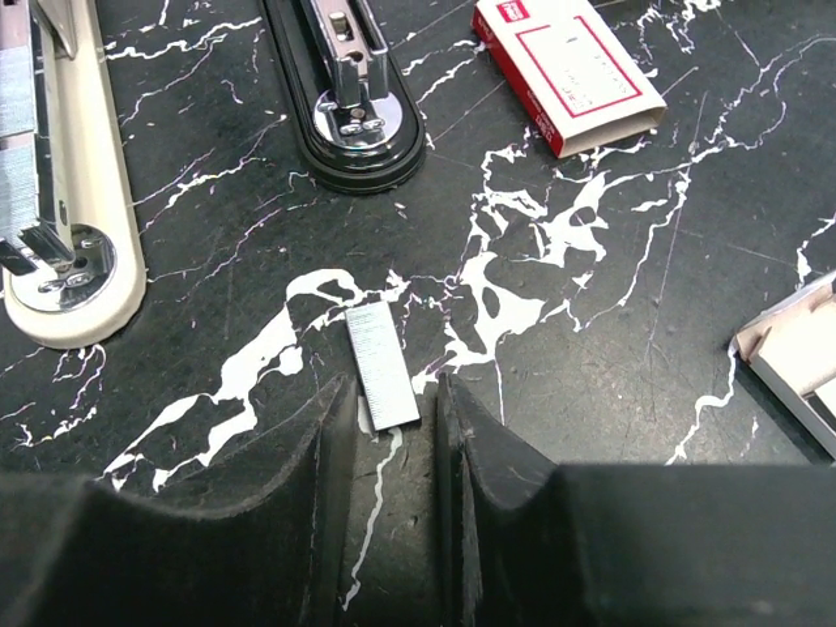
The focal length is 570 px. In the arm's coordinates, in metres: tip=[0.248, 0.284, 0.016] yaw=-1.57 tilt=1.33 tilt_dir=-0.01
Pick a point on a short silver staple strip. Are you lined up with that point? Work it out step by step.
Short silver staple strip: pixel (383, 366)
Going straight down, the gripper lands at: (394, 387)
Gap right in the picture ≈ -0.003 m
Gap up in the picture ≈ 0.006 m
Picture right, in the arm's axes = (cos(yaw), sin(yaw)) = (cos(-1.57), sin(-1.57)) = (0.001, -1.000)
Picture up, in the arm's axes = (-sin(yaw), cos(yaw)) = (1.000, 0.001)
Move = gap right × picture right + gap up × picture up = -0.003 × (0.001, -1.000) + 0.006 × (1.000, 0.001) = (0.006, 0.003) m
Target = tip + move = (0.248, 0.284) + (0.006, 0.003) = (0.254, 0.287) m
Distance to move = √(0.006² + 0.003²) = 0.007 m
Lined up (within 0.02 m)? 0.007 < 0.02, so yes
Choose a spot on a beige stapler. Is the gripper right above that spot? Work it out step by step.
Beige stapler: pixel (65, 222)
Going straight down, the gripper lands at: (394, 387)
Gap right in the picture ≈ -0.086 m
Gap up in the picture ≈ 0.039 m
Picture right, in the arm's axes = (cos(yaw), sin(yaw)) = (cos(-1.57), sin(-1.57)) = (0.001, -1.000)
Picture up, in the arm's axes = (-sin(yaw), cos(yaw)) = (1.000, 0.001)
Move = gap right × picture right + gap up × picture up = -0.086 × (0.001, -1.000) + 0.039 × (1.000, 0.001) = (0.039, 0.086) m
Target = tip + move = (0.248, 0.284) + (0.039, 0.086) = (0.287, 0.370) m
Distance to move = √(0.039² + 0.086²) = 0.094 m
Lined up (within 0.02 m)? 0.094 ≥ 0.02, so no
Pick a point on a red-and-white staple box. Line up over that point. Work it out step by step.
Red-and-white staple box: pixel (568, 72)
Going straight down, the gripper lands at: (394, 387)
Gap right in the picture ≈ 0.058 m
Gap up in the picture ≈ 0.107 m
Picture right, in the arm's axes = (cos(yaw), sin(yaw)) = (cos(-1.57), sin(-1.57)) = (0.001, -1.000)
Picture up, in the arm's axes = (-sin(yaw), cos(yaw)) = (1.000, 0.001)
Move = gap right × picture right + gap up × picture up = 0.058 × (0.001, -1.000) + 0.107 × (1.000, 0.001) = (0.107, -0.058) m
Target = tip + move = (0.248, 0.284) + (0.107, -0.058) = (0.355, 0.226) m
Distance to move = √(0.107² + (-0.058)²) = 0.122 m
Already lined up (within 0.02 m)? 0.122 ≥ 0.02, so no
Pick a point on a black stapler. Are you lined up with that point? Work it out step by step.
Black stapler: pixel (346, 111)
Going straight down, the gripper lands at: (394, 387)
Gap right in the picture ≈ -0.016 m
Gap up in the picture ≈ 0.087 m
Picture right, in the arm's axes = (cos(yaw), sin(yaw)) = (cos(-1.57), sin(-1.57)) = (0.001, -1.000)
Picture up, in the arm's axes = (-sin(yaw), cos(yaw)) = (1.000, 0.001)
Move = gap right × picture right + gap up × picture up = -0.016 × (0.001, -1.000) + 0.087 × (1.000, 0.001) = (0.087, 0.016) m
Target = tip + move = (0.248, 0.284) + (0.087, 0.016) = (0.335, 0.300) m
Distance to move = √(0.087² + 0.016²) = 0.088 m
Lined up (within 0.02 m)? 0.088 ≥ 0.02, so no
